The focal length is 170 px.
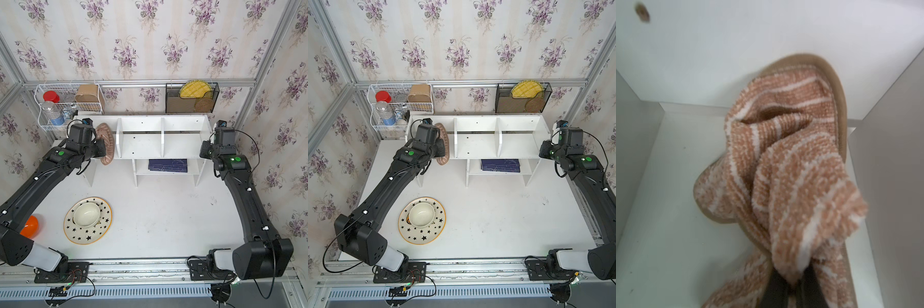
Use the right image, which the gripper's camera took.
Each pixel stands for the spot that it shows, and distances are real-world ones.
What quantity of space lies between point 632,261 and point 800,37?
0.165 m

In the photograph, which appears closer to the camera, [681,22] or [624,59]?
[681,22]

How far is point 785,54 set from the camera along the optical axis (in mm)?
94

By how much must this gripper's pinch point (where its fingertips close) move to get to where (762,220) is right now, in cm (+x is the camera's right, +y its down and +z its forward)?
(-1.7, -1.4, 0.5)

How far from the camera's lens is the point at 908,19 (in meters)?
0.071

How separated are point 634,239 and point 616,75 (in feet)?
0.326

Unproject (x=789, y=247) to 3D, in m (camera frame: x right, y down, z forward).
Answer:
(0.009, 0.037, 0.073)

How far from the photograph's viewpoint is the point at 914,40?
78 mm

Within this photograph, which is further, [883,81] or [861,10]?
[883,81]

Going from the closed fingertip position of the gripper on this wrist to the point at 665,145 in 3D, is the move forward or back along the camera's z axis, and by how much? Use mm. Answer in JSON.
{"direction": "forward", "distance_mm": 56}

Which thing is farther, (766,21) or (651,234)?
(651,234)

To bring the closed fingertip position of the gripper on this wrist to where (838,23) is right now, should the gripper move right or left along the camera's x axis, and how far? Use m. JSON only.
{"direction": "right", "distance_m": 0.019}

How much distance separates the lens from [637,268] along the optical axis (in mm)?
126

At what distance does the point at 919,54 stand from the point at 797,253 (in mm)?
114

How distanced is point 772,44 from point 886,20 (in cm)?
5.6

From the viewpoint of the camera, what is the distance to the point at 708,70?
0.112m

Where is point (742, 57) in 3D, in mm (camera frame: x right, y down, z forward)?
(-15, -51, 101)

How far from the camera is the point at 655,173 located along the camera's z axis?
0.471 ft

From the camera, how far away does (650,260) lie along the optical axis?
12.7 centimetres

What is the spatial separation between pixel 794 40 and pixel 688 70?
6.7 cm

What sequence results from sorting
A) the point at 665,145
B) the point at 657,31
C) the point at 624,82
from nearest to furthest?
the point at 657,31 < the point at 624,82 < the point at 665,145

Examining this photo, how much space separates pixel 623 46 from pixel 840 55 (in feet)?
0.387

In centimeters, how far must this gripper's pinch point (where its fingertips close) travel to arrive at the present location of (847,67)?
10.2

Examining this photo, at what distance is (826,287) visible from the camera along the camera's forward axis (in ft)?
0.238

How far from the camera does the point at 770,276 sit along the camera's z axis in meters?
0.074

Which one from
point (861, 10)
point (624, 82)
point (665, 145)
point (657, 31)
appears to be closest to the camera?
point (861, 10)

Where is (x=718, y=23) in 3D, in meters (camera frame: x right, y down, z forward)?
(-0.025, -0.060, 0.089)
